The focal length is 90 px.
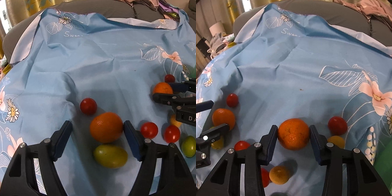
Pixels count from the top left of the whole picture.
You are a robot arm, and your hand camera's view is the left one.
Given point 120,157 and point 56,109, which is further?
point 56,109

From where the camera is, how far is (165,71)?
0.186 meters

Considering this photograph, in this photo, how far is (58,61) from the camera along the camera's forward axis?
0.226m

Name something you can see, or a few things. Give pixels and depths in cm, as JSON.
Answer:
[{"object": "yellow-green oval fruit", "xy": [110, 155], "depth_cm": 9.3}, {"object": "red tomato", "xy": [88, 106], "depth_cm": 14.0}, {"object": "orange", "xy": [106, 127], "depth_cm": 10.3}, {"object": "blue flowered cloth", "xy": [98, 60], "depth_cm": 17.8}]

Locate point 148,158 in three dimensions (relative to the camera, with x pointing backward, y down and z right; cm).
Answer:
(-4.6, 4.2, 3.5)

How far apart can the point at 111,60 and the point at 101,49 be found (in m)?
0.068

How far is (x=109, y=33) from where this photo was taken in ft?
1.073

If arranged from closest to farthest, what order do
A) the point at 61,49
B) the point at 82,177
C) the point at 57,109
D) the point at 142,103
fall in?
the point at 82,177
the point at 57,109
the point at 142,103
the point at 61,49

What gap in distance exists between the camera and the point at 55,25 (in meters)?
0.274

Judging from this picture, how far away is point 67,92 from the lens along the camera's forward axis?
14.2 cm

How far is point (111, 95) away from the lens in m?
0.171

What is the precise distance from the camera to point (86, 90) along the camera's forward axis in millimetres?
178

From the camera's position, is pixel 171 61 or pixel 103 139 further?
pixel 171 61

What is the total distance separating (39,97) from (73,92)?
66 millimetres

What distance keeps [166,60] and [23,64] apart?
1.544 ft

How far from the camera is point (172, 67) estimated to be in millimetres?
172

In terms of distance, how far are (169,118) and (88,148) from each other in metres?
0.154

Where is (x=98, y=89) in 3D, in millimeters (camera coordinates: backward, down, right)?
(-179, -17, 1)
